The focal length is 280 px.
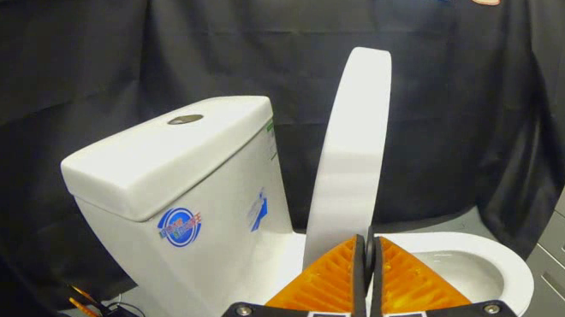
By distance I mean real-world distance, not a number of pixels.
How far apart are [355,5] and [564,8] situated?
2.854 ft

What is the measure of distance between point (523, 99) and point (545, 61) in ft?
0.692

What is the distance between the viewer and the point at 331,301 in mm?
93

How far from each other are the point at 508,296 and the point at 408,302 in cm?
38.0

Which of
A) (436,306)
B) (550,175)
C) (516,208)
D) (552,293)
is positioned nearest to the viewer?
(436,306)

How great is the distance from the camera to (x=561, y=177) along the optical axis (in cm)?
65.2

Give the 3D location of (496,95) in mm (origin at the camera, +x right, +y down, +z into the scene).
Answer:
(852, -281, 862)

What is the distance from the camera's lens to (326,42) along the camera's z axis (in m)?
0.879

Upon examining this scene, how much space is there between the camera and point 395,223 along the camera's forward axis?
1.106 m

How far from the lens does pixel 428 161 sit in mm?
978

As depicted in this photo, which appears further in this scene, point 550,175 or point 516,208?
point 516,208

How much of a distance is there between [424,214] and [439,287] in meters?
1.145

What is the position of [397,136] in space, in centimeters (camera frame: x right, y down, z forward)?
(41.5, -8.9, 95.3)

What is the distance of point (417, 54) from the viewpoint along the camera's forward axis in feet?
2.773

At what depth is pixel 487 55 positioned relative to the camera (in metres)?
0.810

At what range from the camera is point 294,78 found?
0.932 metres

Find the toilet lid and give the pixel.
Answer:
(356, 144)

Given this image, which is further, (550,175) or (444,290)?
(550,175)
